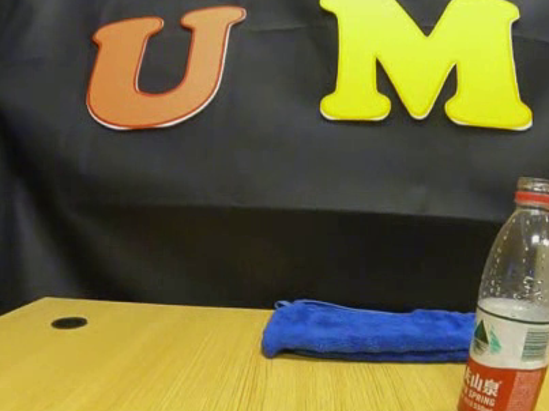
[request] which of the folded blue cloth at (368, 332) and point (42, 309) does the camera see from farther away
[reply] Point (42, 309).
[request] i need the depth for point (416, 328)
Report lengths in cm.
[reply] Around 50.3 cm.
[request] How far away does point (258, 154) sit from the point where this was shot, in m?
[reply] Around 0.689 m.
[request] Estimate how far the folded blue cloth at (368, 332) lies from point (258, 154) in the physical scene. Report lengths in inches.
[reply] Around 14.1 in.
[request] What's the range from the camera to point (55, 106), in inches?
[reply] Around 29.8 in.
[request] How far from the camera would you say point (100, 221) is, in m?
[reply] Around 0.724 m.
